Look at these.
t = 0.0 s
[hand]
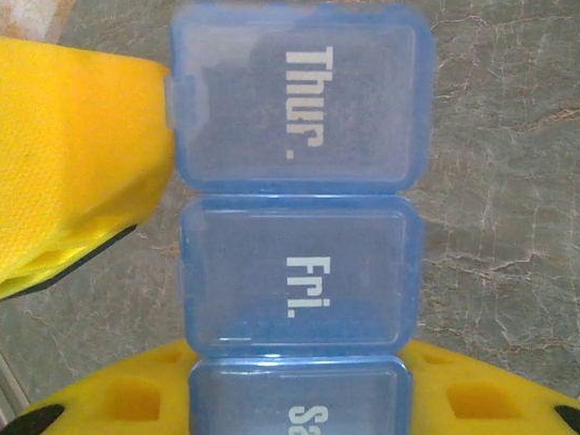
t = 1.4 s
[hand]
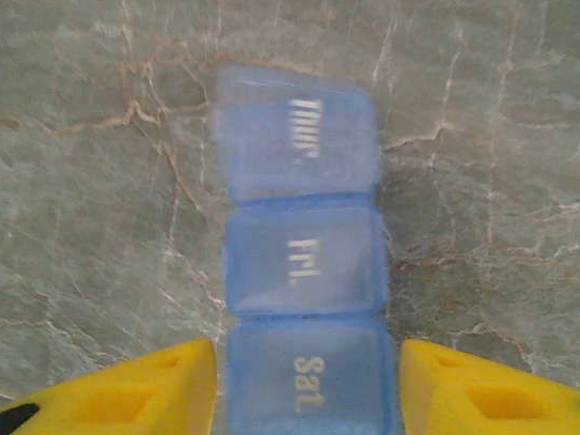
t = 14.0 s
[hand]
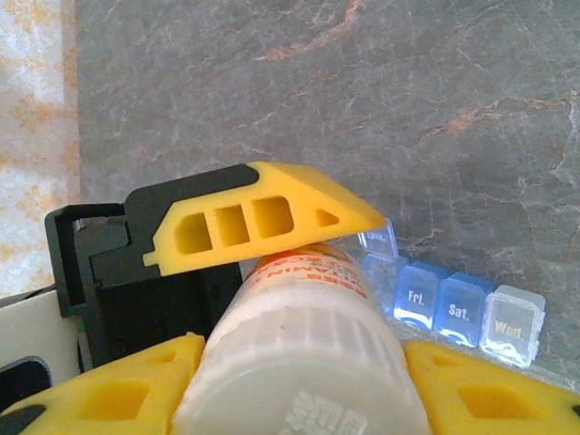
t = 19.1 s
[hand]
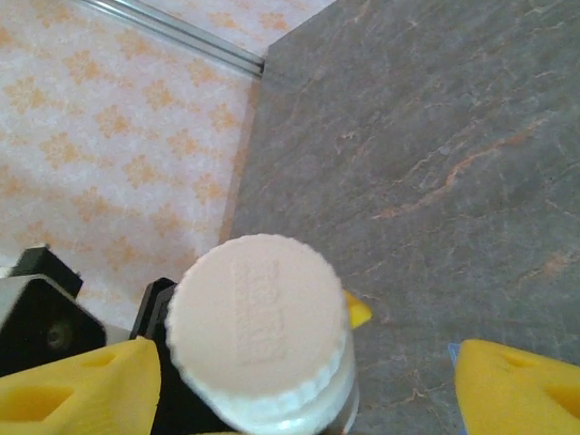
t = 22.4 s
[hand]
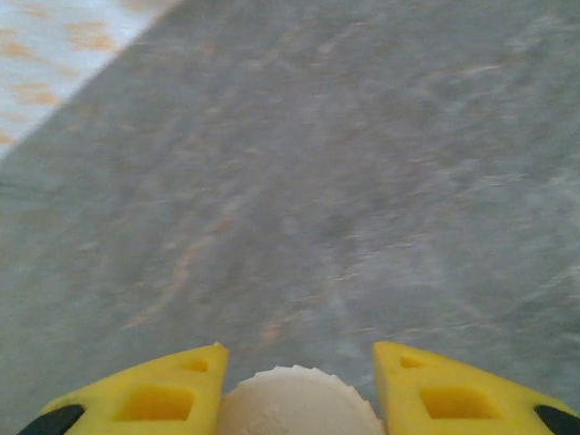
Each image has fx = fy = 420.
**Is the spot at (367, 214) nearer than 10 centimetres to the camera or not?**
nope

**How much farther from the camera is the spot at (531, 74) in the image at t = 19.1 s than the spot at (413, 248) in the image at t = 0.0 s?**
23.7 centimetres

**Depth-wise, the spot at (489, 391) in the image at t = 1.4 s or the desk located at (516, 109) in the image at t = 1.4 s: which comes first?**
the spot at (489, 391) in the image at t = 1.4 s

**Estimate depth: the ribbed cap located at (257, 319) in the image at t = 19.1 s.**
roughly 9.5 centimetres

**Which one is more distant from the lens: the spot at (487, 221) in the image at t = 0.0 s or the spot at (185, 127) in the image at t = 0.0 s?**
the spot at (487, 221) in the image at t = 0.0 s

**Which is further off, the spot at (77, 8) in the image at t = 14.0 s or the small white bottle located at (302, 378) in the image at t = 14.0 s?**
the spot at (77, 8) in the image at t = 14.0 s

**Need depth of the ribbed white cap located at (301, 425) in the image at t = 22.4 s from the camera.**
roughly 9.2 centimetres

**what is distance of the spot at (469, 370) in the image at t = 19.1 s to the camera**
roughly 8.7 centimetres

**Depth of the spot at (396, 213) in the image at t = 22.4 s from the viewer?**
roughly 25.3 centimetres

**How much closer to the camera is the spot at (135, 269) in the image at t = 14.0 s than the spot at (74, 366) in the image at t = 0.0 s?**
22.5 centimetres

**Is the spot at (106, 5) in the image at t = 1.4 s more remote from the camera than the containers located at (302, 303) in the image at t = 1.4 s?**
yep

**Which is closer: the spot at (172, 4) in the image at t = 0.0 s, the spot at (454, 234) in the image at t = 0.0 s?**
the spot at (454, 234) in the image at t = 0.0 s

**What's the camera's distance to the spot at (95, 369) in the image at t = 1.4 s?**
roughly 16.2 centimetres

